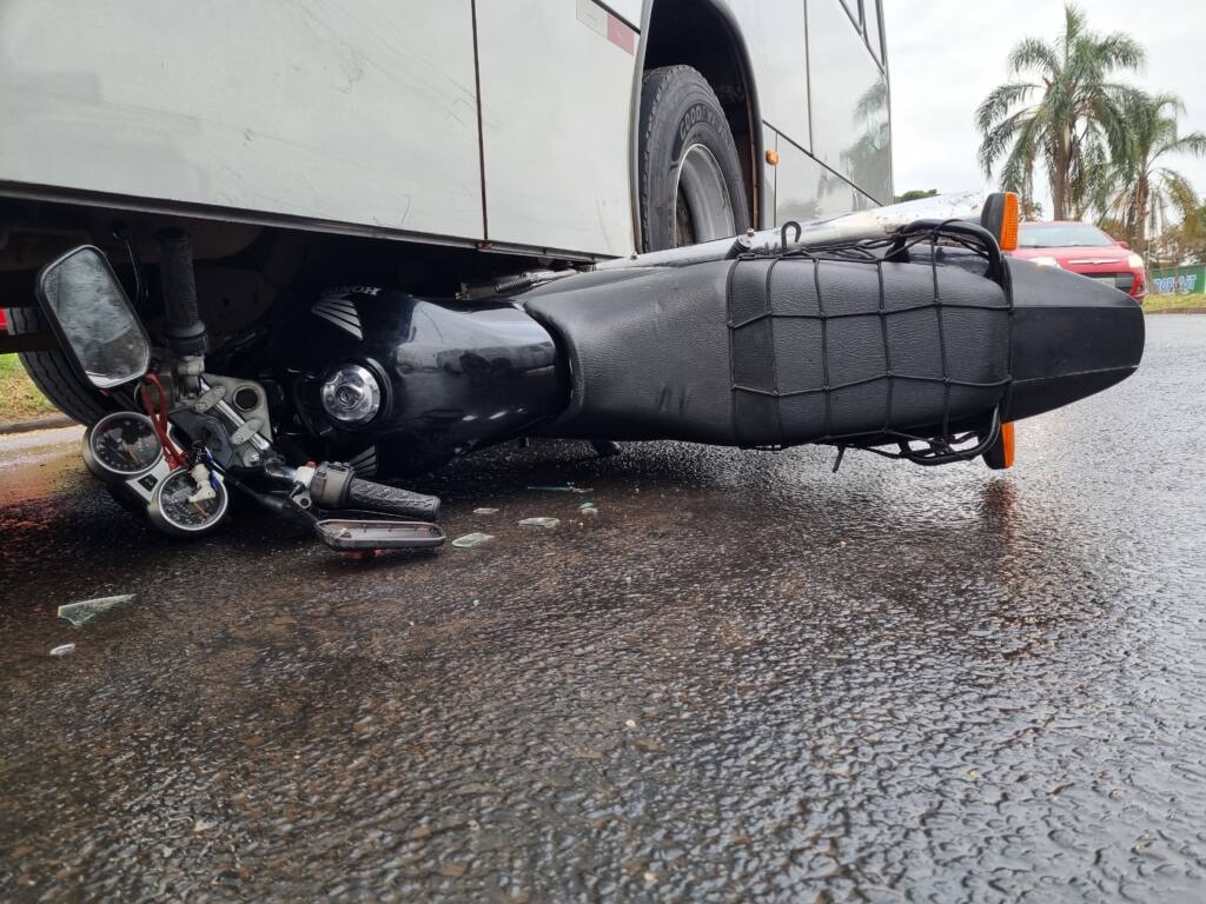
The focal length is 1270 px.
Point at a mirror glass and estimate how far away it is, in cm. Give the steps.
Position in the image: (94, 317)
Edges: (60, 257), (130, 381)
Span in the image = √((130 - 60)² + (381 - 257)²) = 142 px
Physical span ≈ 14.2 cm
Distance from the camera = focal length · physical span / span in the image = 1270 · 14.2 / 142 = 127.0 cm
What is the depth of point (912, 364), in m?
1.480
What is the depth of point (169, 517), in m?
1.427
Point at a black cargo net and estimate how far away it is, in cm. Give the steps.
Position in the image: (873, 344)
Edges: (731, 353), (1011, 334)
Span in the image = √((1011 - 731)² + (353 - 334)²) = 281 px
Physical span ≈ 32.8 cm
Distance from the camera = focal length · physical span / span in the image = 1270 · 32.8 / 281 = 148.2 cm
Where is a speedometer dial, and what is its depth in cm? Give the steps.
Position in the image: (186, 505)
Edges: (151, 504), (227, 506)
Span in the image = √((227 - 151)² + (506 - 504)²) = 76 px
Physical span ≈ 8.6 cm
Distance from the camera = focal length · physical span / span in the image = 1270 · 8.6 / 76 = 143.7 cm
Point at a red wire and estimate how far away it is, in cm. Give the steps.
Position in the image: (161, 423)
Edges: (147, 373), (177, 466)
Span in the image = √((177 - 147)² + (466 - 373)²) = 98 px
Physical span ≈ 10.6 cm
Distance from the camera = focal length · physical span / span in the image = 1270 · 10.6 / 98 = 137.4 cm
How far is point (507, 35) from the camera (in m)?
1.659
